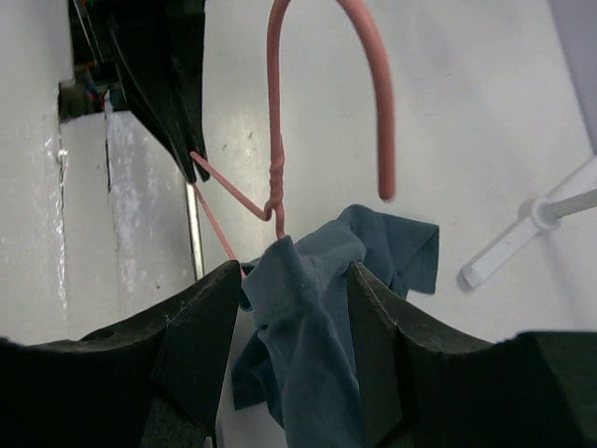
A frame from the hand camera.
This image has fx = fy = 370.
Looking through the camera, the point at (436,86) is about 612 mm away.
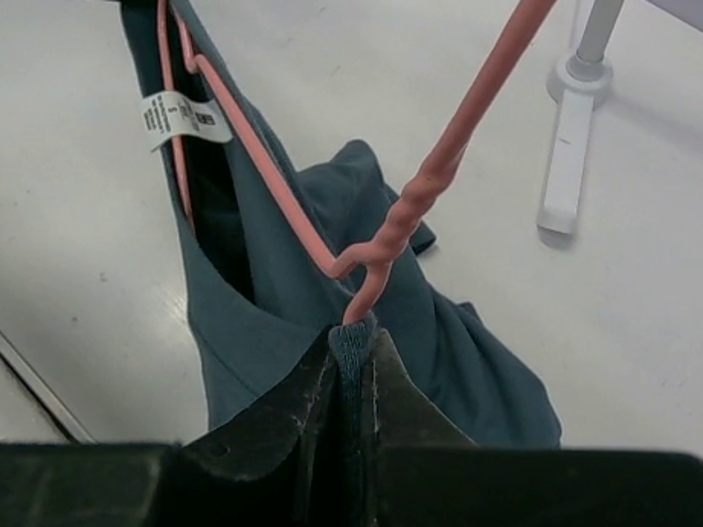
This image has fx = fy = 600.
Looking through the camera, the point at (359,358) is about 121 mm away.
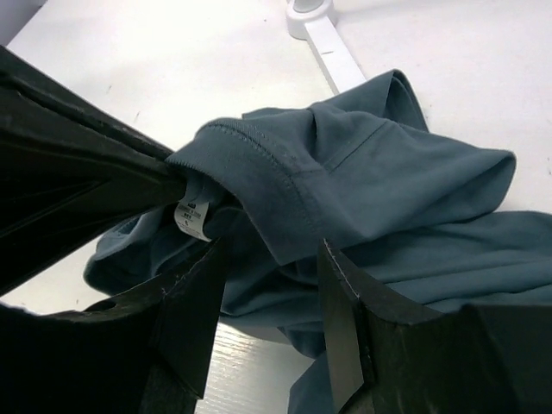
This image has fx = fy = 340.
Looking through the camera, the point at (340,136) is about 201 mm away.
